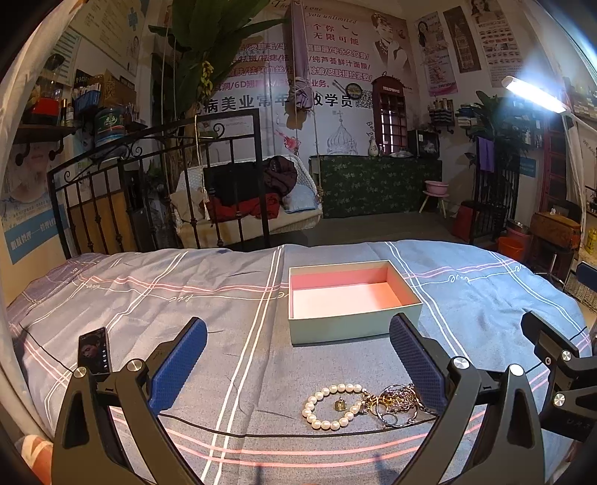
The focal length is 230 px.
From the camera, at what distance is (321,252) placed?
0.61m

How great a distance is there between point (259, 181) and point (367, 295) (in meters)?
0.80

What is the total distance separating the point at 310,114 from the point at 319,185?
0.99 metres

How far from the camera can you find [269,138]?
2.56 m

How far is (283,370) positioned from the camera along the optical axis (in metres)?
0.27

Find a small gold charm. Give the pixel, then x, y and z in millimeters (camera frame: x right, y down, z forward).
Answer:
(338, 404), at (45, 170, 211)

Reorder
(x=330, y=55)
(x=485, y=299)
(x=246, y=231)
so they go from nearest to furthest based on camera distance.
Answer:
(x=485, y=299) → (x=246, y=231) → (x=330, y=55)

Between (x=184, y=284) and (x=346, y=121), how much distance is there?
2993 mm

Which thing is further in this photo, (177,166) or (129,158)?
(177,166)

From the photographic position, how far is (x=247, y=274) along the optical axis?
538 mm

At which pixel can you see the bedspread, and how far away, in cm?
[231, 306], 42.4 cm

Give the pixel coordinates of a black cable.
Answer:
(243, 436)

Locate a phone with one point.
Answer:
(93, 351)

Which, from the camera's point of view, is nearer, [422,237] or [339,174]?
[422,237]

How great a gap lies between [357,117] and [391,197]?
1216 millimetres

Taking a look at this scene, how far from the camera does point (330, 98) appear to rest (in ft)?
8.28

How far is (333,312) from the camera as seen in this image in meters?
0.38

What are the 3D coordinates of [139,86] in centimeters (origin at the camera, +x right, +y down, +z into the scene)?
(-181.4, -187.9, 160.7)

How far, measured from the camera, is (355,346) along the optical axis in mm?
299

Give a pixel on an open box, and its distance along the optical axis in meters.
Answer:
[353,328], 0.307 meters

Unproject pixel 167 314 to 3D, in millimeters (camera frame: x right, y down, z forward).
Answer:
(-260, 125, 391)

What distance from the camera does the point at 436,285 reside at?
1.349 ft
